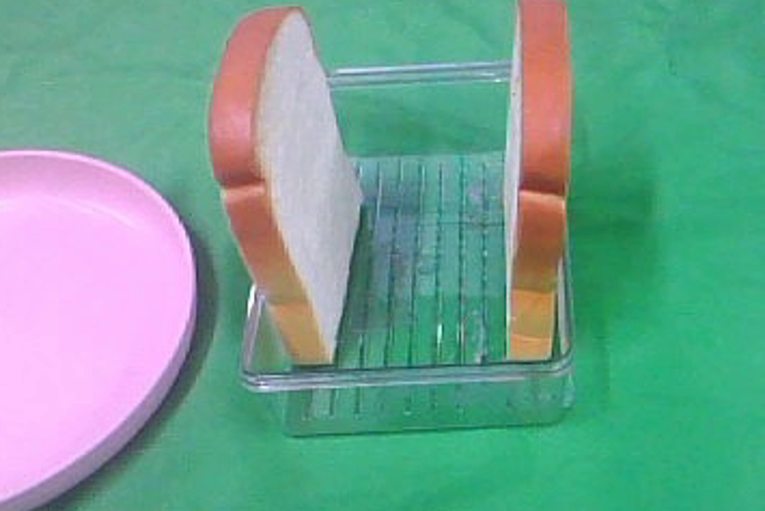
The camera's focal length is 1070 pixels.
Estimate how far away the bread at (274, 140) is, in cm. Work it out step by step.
Real span ≈ 13.6 cm
Opposite edges: (240, 23), (336, 348)
Span in the image = √((336 - 240)² + (348 - 23)²) = 339 px
Depth = focal length × real span / span in the image = 1070 × 13.6 / 339 = 42.9 cm
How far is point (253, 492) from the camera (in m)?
0.436
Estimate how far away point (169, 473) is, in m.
0.444
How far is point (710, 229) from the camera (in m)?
0.515
